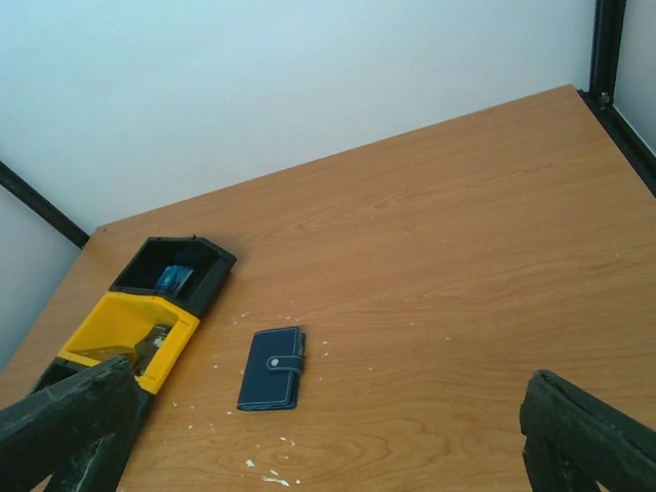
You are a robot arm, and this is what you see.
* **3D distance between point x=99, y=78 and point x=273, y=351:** 618 millimeters
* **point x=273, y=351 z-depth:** 525 millimeters
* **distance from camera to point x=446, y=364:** 445 millimeters
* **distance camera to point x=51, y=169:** 923 millimeters
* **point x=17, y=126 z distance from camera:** 841 millimeters
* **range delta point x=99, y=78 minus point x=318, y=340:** 217 millimeters
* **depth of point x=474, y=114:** 736 millimeters
